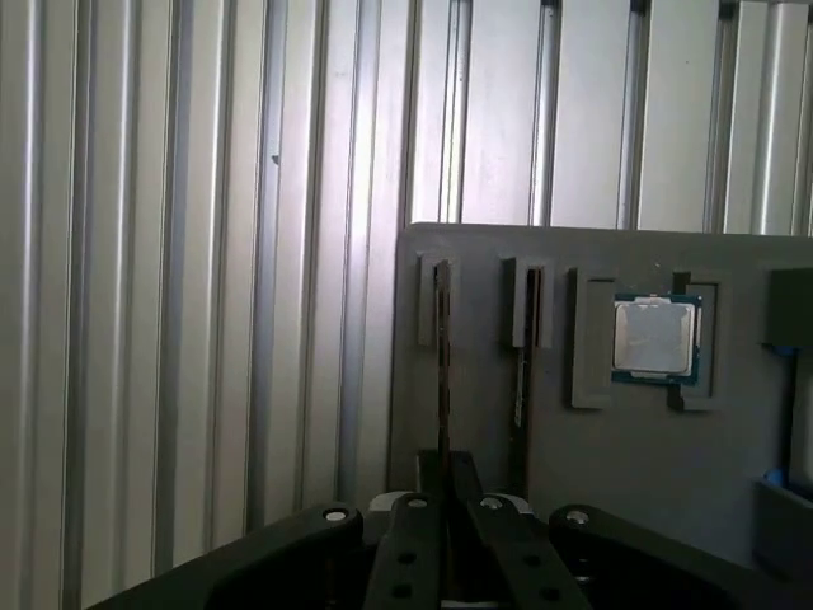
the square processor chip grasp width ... 32 mm
